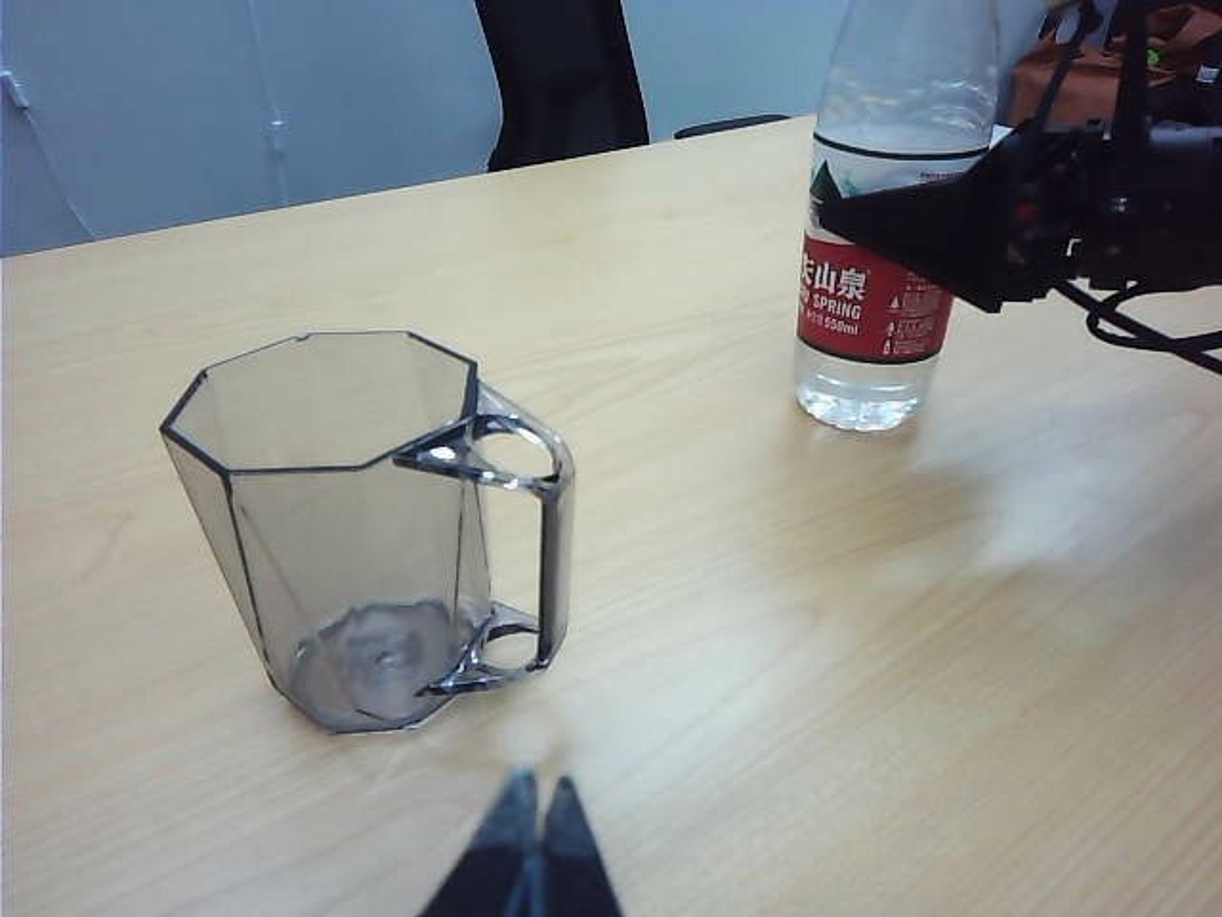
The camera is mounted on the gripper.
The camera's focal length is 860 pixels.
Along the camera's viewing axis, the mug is 22.3 centimeters out.
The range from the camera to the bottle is 37.3 centimeters.
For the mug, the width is 9.8 centimeters.
